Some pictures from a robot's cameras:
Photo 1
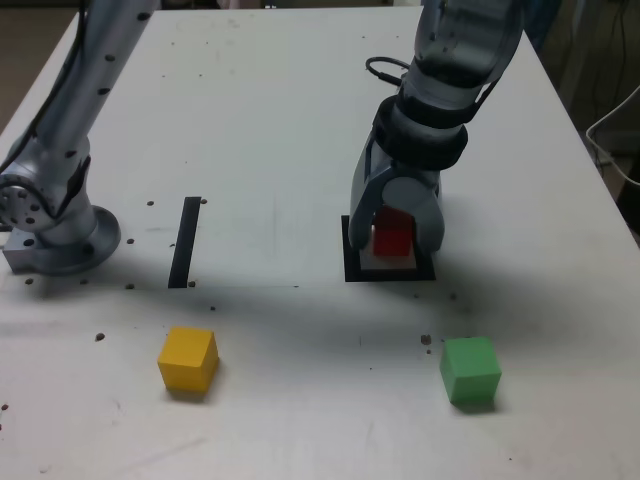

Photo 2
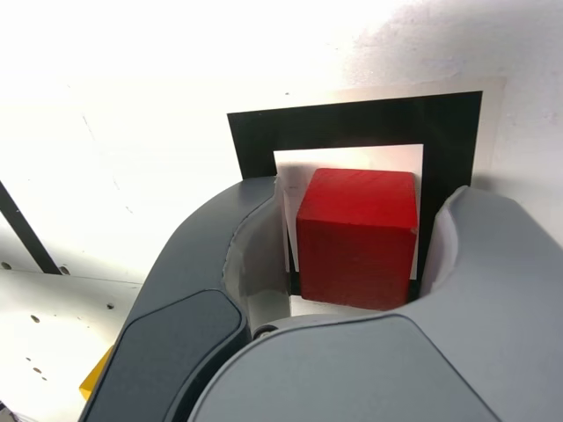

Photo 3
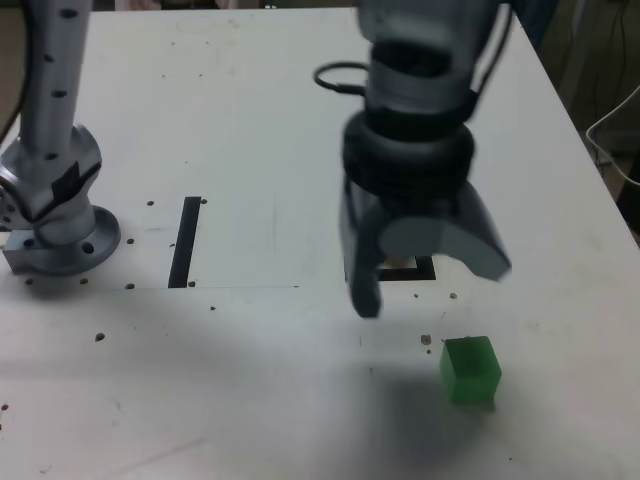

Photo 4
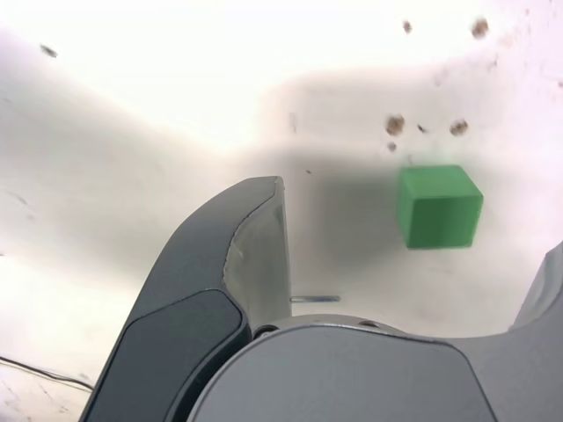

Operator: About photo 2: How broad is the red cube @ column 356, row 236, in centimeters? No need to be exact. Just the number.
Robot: 4
